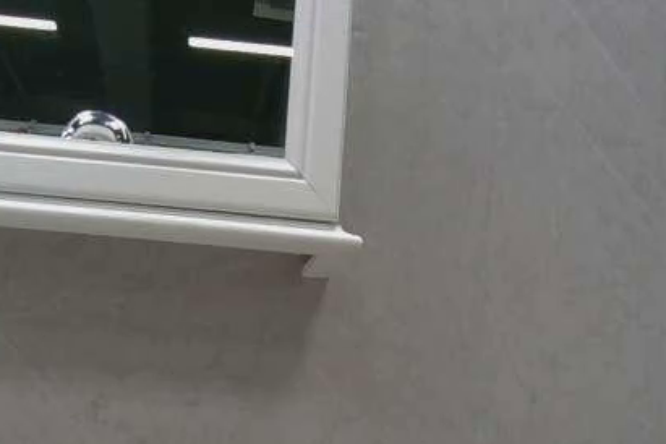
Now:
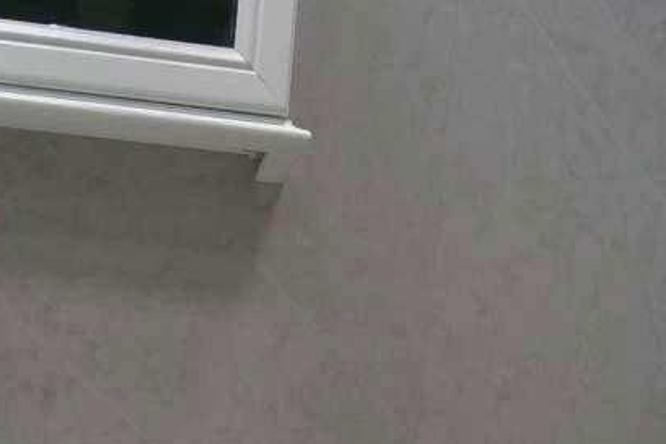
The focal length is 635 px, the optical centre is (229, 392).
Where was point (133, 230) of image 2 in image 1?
[181, 328]
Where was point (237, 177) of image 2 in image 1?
[284, 275]
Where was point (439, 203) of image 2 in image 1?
[484, 294]
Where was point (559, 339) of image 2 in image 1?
[612, 427]
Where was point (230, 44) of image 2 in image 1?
[281, 154]
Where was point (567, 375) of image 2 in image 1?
out of view
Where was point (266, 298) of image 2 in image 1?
[314, 392]
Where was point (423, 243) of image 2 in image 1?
[470, 334]
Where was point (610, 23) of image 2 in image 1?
[645, 117]
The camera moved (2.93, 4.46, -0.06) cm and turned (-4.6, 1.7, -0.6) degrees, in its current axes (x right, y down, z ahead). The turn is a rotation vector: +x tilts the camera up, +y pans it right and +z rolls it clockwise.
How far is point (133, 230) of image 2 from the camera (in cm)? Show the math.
In image 1: (181, 328)
Lens distortion: small
Without the rotation = (181, 328) rotated by (4.6, -1.7, 0.6) degrees = (162, 275)
Parallax in y = 275 − 230 = 45 px
Pixels from centre = 275 − 392 = -117 px
Depth = (focal length × move down − pixels from centre × move ahead) ÷ parallax = (635 × 4.46 − (-117) × (-0.06)) ÷ 45 = (2832.1 − 7.02) ÷ 45 = 2825.08 ÷ 45 = 62.8 cm
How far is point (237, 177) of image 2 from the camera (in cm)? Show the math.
In image 1: (284, 275)
Lens distortion: small
Without the rotation = (284, 275) rotated by (4.6, -1.7, 0.6) degrees = (267, 222)
Parallax in y = 222 − 177 = 45 px
Pixels from centre = 222 − 392 = -170 px
Depth = (focal length × move down − pixels from centre × move ahead) ÷ parallax = (635 × 4.46 − (-170) × (-0.06)) ÷ 45 = (2832.1 − 10.2) ÷ 45 = 2821.9 ÷ 45 = 62.7 cm
